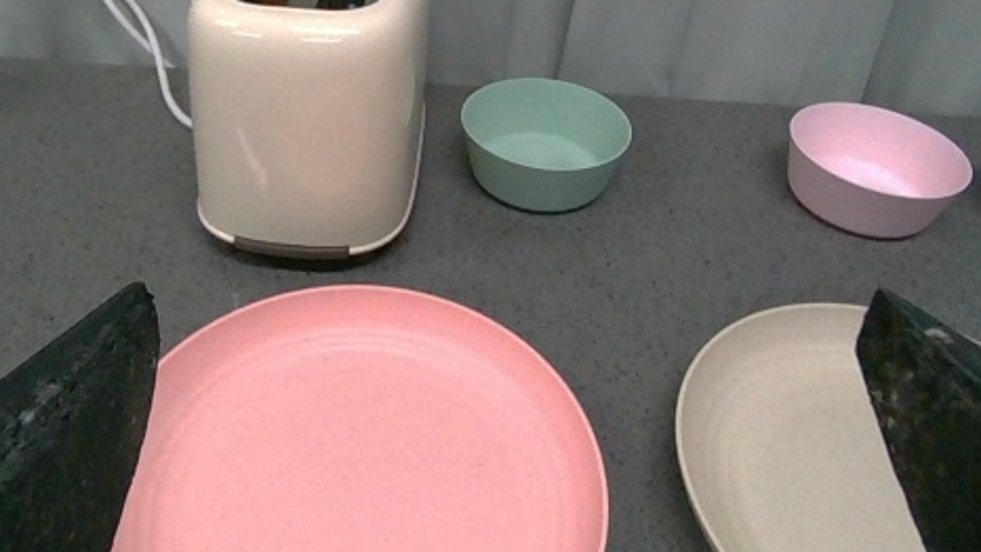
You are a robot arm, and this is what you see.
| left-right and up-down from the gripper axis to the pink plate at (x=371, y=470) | 0.035 m left; 0.258 m down |
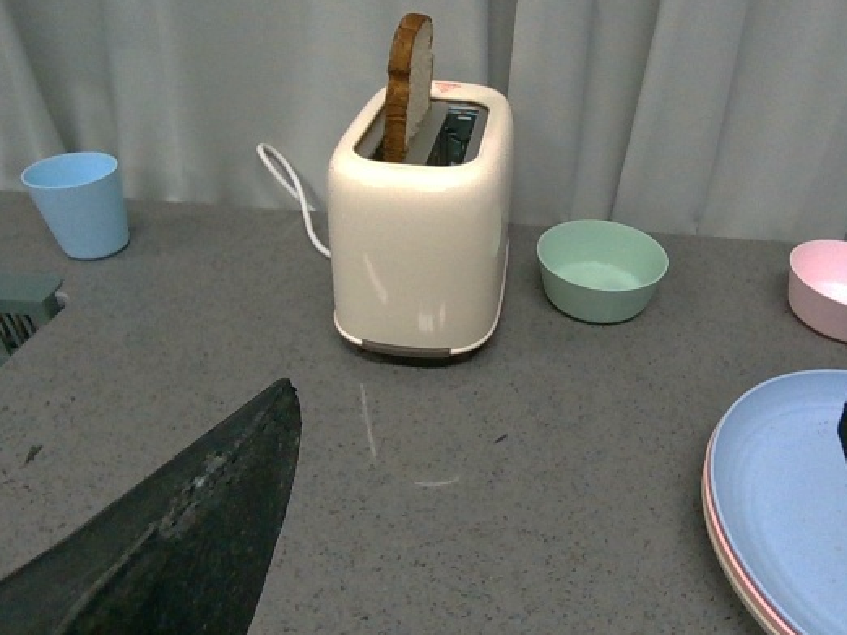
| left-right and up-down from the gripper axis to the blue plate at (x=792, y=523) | 0.170 m right; 0.263 m down |
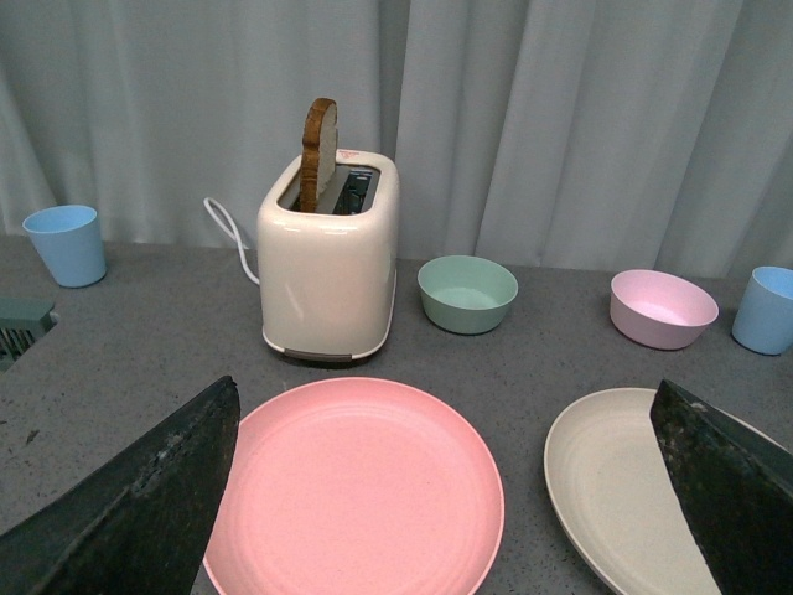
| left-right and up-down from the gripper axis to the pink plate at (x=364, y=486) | 0.035 m left; 0.258 m down |
